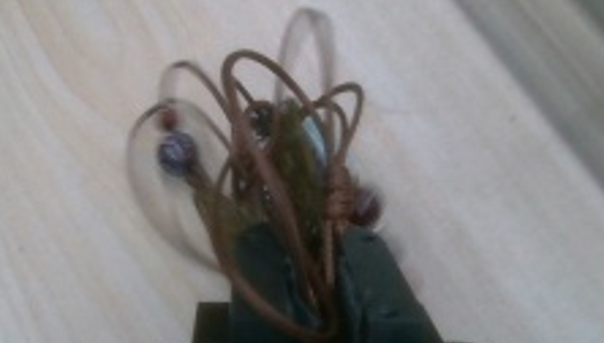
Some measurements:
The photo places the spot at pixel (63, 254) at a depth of 13.4 centimetres.
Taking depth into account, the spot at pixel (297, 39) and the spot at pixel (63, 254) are 7.6 centimetres apart.
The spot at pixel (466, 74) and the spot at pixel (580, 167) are 3.2 centimetres apart.
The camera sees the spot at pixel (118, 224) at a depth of 13.5 centimetres.
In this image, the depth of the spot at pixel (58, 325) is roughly 12.8 centimetres.
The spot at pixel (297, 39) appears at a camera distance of 14.9 centimetres.
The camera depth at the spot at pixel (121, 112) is 14.4 centimetres.
